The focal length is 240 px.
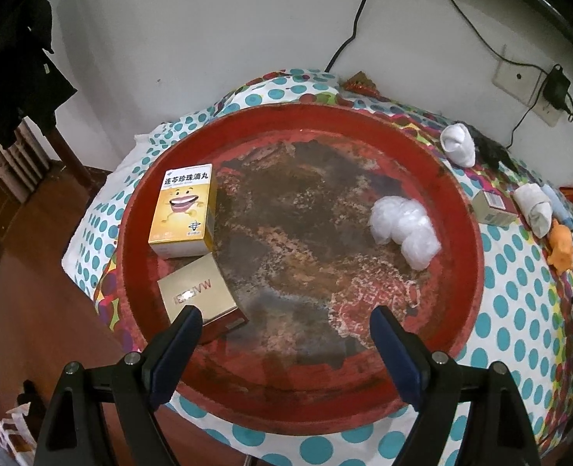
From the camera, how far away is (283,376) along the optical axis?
0.148 meters

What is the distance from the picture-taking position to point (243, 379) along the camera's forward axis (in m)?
0.146

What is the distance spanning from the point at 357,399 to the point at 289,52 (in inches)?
19.81

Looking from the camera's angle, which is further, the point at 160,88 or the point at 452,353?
the point at 160,88

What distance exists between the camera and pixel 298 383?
0.144 m

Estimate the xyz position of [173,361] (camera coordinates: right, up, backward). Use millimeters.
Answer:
(-43, -48, -73)

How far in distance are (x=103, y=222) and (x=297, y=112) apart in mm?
386

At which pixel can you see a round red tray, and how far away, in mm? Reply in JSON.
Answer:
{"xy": [462, 229], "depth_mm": 181}

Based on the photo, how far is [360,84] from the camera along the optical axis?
344 millimetres

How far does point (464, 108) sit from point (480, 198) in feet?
0.762

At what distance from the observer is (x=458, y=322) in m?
0.133

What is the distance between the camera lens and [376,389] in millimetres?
131

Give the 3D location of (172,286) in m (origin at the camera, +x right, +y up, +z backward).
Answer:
(-0.074, -0.034, -0.139)

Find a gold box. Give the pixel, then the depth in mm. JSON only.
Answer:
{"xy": [200, 295], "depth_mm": 136}

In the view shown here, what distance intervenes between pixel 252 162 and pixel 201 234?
0.119 metres

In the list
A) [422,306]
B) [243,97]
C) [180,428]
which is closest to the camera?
[422,306]

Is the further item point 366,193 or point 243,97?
point 243,97

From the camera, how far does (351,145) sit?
0.275m

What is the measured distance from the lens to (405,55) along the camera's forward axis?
28.1cm
